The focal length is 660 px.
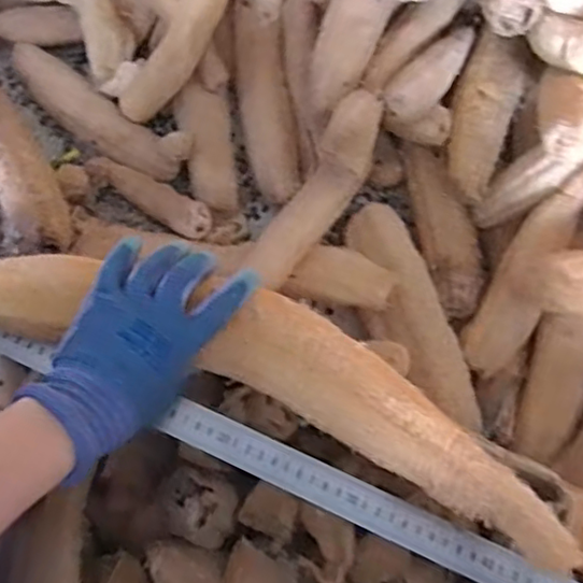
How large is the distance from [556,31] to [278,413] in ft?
1.80

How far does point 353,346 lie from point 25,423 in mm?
214

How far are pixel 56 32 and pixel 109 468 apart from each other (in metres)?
0.64

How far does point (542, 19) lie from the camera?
0.78 metres

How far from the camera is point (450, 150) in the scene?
0.86m

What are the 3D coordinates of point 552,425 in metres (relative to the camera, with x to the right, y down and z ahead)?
(0.292, 0.148, 0.794)

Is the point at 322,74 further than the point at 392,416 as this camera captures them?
Yes

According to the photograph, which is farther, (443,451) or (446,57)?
(446,57)

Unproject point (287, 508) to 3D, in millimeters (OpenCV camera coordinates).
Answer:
(-4, 179, 575)

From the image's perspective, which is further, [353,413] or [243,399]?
[243,399]

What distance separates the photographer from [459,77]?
0.89 meters

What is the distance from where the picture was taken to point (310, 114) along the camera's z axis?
0.86 metres

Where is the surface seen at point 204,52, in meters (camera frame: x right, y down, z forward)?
(-0.115, -0.319, 0.852)

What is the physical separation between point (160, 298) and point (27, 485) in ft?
0.44

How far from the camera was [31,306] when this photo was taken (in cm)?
45.0

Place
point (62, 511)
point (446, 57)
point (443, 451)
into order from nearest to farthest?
point (443, 451), point (62, 511), point (446, 57)

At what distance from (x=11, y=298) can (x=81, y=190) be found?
43.1cm

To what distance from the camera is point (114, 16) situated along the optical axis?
34.30 inches

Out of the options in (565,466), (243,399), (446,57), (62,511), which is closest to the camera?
(62,511)

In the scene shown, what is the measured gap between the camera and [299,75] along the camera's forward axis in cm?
91.0

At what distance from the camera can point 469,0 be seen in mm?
955

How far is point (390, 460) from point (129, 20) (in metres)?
0.71

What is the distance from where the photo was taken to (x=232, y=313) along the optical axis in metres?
0.46
